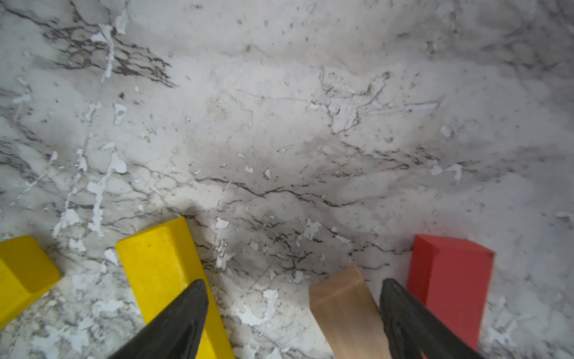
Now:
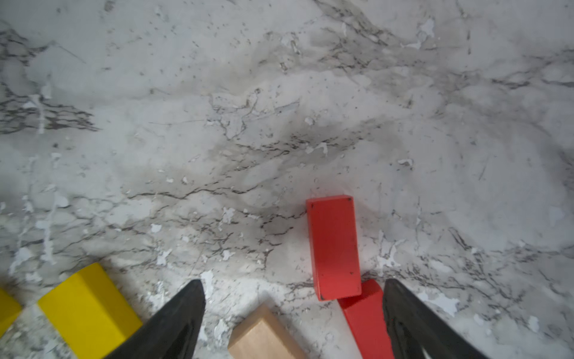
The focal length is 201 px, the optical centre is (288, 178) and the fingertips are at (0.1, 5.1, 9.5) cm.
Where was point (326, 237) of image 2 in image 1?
[445, 296]
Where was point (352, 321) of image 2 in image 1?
out of view
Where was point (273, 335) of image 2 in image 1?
out of view
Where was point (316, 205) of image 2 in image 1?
[444, 251]
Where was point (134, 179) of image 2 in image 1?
[207, 159]
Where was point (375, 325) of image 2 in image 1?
out of view
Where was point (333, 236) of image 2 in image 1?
[454, 296]
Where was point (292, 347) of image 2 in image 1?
out of view
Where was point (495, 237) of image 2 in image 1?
out of view
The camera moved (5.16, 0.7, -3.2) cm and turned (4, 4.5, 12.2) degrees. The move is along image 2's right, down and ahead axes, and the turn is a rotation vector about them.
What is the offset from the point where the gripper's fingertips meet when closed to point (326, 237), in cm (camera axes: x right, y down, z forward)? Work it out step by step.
Match in image 1: (445, 296)
Lens distortion: small
Corrected for the turn = (445, 296) rotated by (-4, -4.5, -12.2) degrees = (448, 274)
Parallax in x = 448 - 326 = 122 px
Pixels from centre = 448 - 288 = 160 px
Depth = (focal length · move right - pixels from centre · move ahead) / parallax = (201 · 5.16 - 160 · (-3.2)) / 122 = (1037.16 - (-512)) / 122 = 1549.16 / 122 = 12.7 cm
Right of the camera ≈ 2.4 cm
Down from the camera ≈ 3.5 cm
From the fingertips = (right, down, depth) - fingertips = (2.4, 3.5, 12.7) - (0.1, 5.1, 9.5) = (2.3, -1.6, 3.2) cm
Would closing now pinch that exact spot? no
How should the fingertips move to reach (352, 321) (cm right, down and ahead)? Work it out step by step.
Match in image 1: out of view, so can't triangulate
Depth by eye ≈ 13.2 cm
Right of the camera ≈ 4.2 cm
Down from the camera ≈ 8.8 cm
From the fingertips = (right, down, depth) - fingertips = (4.2, 8.8, 13.2) - (0.1, 5.1, 9.5) = (4.1, 3.7, 3.7) cm
Would closing now pinch that exact spot? no
